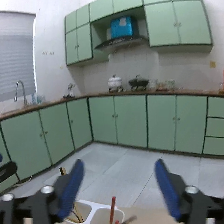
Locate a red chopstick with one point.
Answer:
(113, 210)

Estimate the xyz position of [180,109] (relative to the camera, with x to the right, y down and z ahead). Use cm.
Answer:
(76.2, -4.2, 149.1)

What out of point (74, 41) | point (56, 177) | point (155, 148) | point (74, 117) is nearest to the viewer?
point (56, 177)

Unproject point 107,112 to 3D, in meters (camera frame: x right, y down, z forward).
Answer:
(-0.060, -0.001, 2.043)

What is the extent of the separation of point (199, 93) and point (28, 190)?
2.09 m

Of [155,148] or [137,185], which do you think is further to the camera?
[155,148]

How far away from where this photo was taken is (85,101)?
217.9cm

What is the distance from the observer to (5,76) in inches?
60.21

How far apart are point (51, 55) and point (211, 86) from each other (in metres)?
2.52

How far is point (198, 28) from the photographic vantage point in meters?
1.22

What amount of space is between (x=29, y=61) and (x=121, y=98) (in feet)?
4.94

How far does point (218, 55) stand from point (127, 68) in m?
1.47

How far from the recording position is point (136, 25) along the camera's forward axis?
1973 millimetres

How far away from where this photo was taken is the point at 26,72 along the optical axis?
180.6 centimetres

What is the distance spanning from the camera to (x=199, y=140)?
55.97 inches

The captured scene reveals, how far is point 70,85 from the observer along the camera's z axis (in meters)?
2.41

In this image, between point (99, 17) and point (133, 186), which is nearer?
point (133, 186)

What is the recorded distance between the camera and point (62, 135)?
175.6 centimetres
